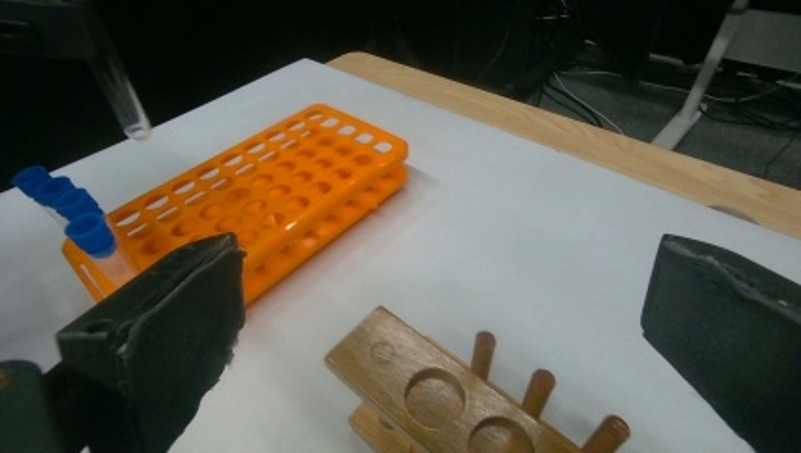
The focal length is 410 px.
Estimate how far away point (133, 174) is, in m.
0.423
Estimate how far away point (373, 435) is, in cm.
21.5
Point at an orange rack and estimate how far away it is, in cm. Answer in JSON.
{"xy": [289, 185], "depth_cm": 31.4}
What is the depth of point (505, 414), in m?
0.150
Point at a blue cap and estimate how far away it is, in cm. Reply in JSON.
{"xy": [87, 231], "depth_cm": 19.6}
